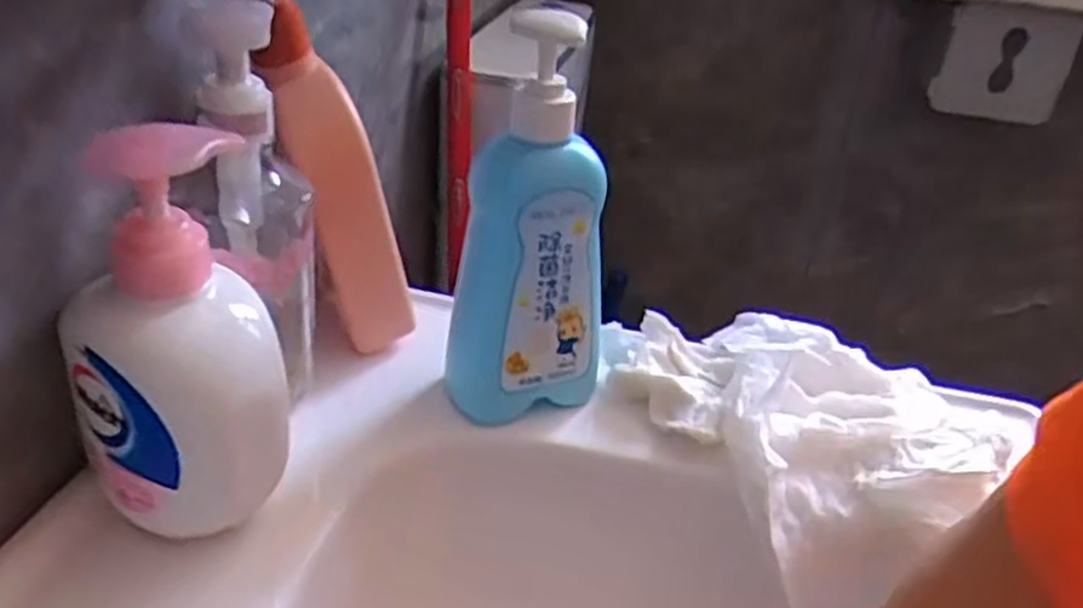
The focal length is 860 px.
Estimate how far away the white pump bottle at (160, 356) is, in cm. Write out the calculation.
Edge pixels: (130, 125), (205, 536)
Real size: about 16.6 cm
Size in pixels = sqrt((205 - 130)^2 + (536 - 125)^2) = 418 px
Depth = focal length * real size / size in pixels = 860 * 16.6 / 418 = 34.2 cm
